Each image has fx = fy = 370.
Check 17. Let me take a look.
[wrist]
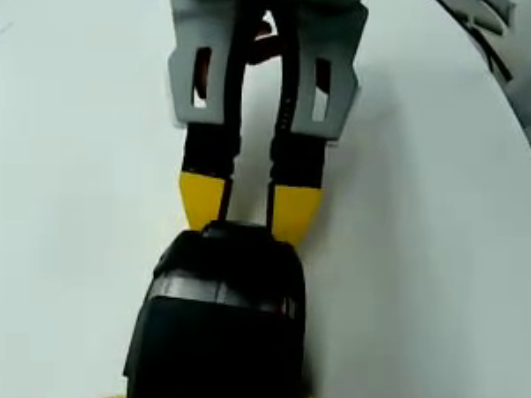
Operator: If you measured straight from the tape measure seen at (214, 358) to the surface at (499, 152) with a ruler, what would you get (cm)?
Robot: 30.3 cm.
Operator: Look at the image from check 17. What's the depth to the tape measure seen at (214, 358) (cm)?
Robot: 7.9 cm.
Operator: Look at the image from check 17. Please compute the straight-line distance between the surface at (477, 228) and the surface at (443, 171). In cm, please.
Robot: 4.9 cm.
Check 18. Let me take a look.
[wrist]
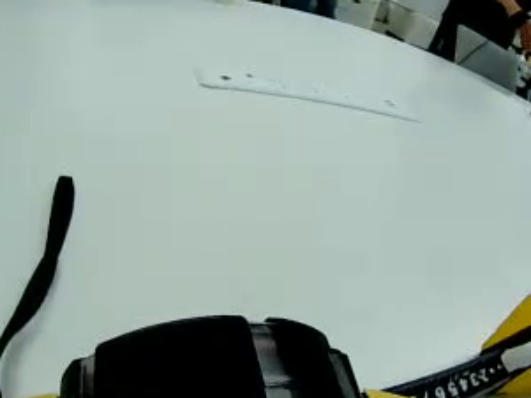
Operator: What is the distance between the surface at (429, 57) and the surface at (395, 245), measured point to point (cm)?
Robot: 102.6 cm.
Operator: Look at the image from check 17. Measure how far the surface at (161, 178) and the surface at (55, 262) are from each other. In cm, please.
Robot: 8.3 cm.
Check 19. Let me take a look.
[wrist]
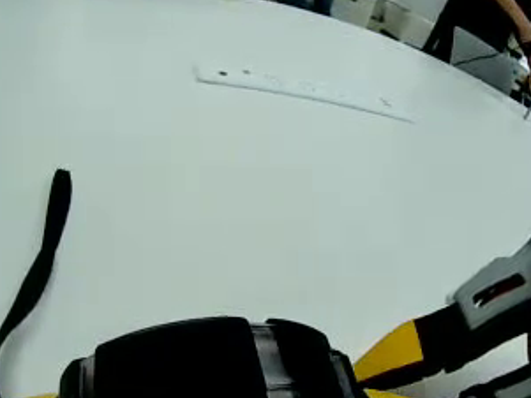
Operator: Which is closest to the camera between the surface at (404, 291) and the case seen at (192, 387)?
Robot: The case seen at (192, 387).
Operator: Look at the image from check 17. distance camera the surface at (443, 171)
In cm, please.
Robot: 25.3 cm.
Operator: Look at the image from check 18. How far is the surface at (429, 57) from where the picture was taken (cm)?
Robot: 105.7 cm.
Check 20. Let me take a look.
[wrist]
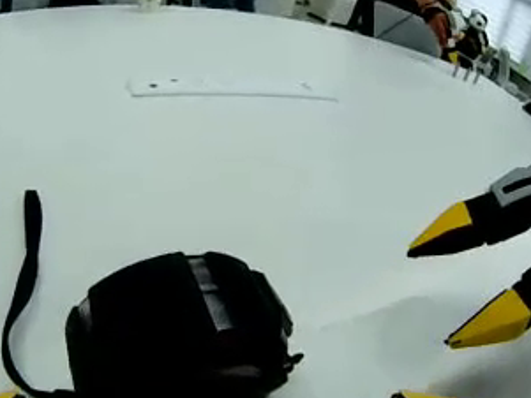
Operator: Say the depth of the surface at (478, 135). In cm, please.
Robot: 70.5 cm.
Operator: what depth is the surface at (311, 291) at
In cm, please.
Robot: 24.9 cm.
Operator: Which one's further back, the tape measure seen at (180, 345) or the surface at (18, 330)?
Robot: The surface at (18, 330).
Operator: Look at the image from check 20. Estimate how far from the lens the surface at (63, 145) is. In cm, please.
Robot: 31.2 cm.
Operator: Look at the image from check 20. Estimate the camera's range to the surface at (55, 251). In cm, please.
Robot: 22.0 cm.
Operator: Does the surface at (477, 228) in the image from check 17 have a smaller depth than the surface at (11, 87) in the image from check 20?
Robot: Yes.
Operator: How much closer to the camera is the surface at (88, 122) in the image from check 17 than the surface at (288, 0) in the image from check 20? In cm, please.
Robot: 337.3 cm.
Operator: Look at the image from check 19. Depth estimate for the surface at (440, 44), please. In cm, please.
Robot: 129.9 cm.
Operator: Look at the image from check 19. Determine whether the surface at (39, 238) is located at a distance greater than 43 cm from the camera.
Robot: No.
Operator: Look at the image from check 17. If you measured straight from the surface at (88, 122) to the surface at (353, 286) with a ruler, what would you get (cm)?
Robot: 21.6 cm.
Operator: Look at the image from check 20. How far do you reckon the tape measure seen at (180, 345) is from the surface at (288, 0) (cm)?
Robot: 415.9 cm.
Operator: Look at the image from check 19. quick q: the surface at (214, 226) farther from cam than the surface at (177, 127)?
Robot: No.
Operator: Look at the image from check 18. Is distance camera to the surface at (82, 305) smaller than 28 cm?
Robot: Yes.
